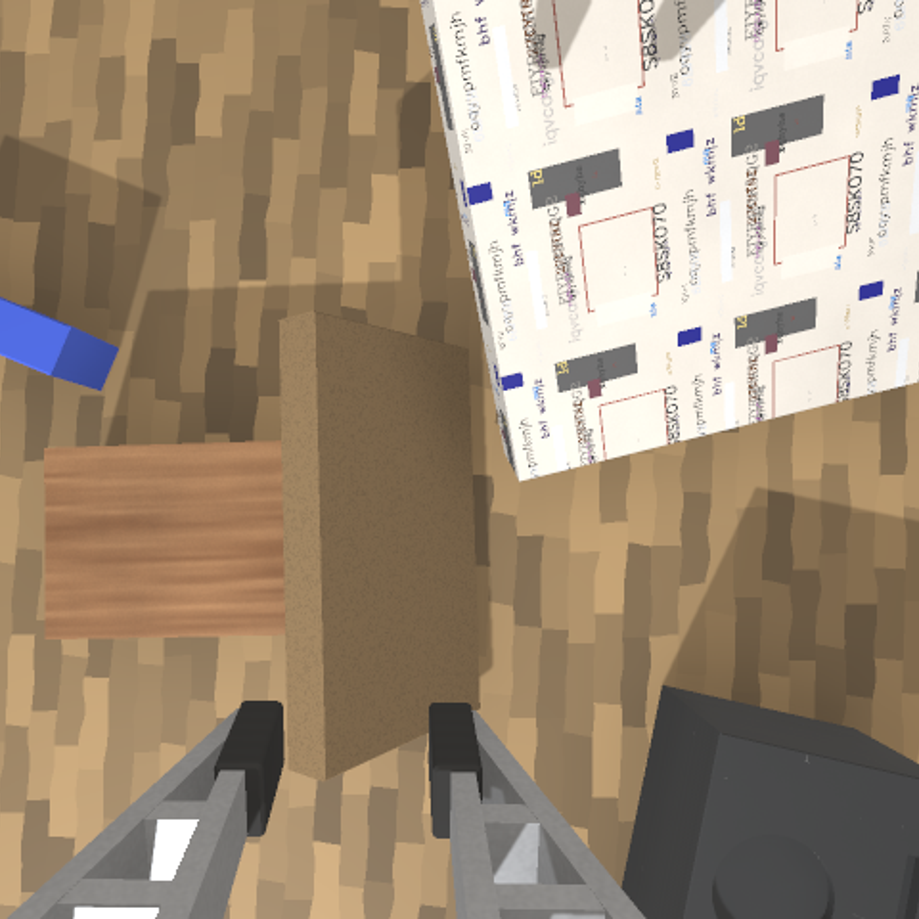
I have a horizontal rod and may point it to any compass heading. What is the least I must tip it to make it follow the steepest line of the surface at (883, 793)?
0°

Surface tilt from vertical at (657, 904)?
0°

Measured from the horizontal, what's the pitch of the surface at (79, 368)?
90°

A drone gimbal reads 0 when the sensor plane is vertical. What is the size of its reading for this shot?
86°

